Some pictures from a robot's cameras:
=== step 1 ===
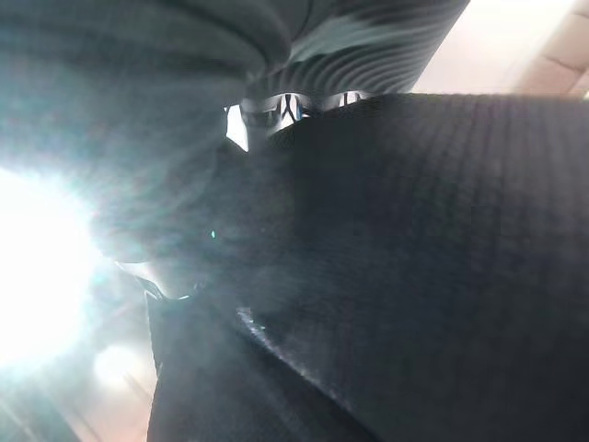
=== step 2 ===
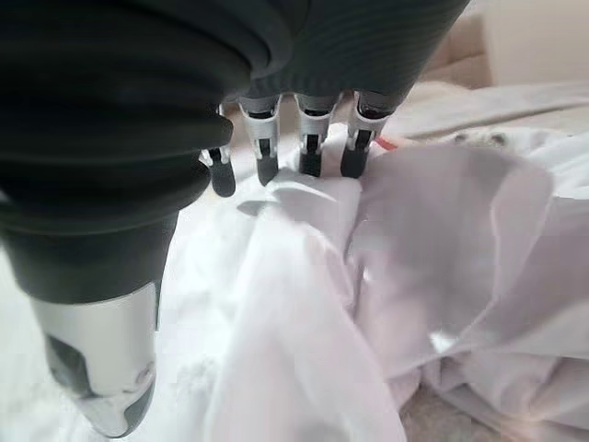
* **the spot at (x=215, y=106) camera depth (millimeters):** 64
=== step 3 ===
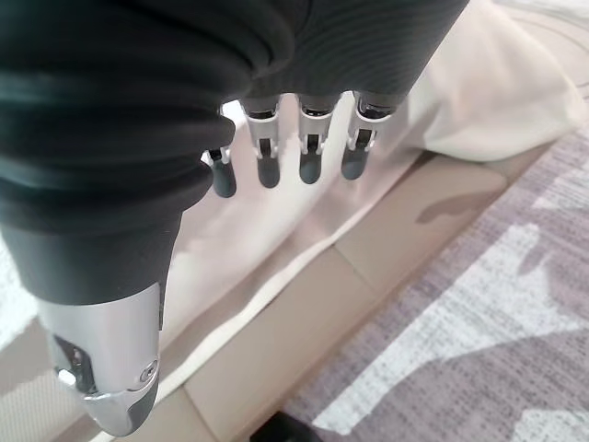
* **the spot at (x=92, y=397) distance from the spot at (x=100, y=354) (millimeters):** 12
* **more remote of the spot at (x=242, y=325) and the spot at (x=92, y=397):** spot at (x=242, y=325)
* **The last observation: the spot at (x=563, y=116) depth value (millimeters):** 399
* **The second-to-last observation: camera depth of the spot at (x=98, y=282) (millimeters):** 61
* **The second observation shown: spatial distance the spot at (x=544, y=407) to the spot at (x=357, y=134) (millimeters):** 132
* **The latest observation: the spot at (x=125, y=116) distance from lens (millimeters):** 48
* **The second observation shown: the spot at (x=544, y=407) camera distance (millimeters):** 112
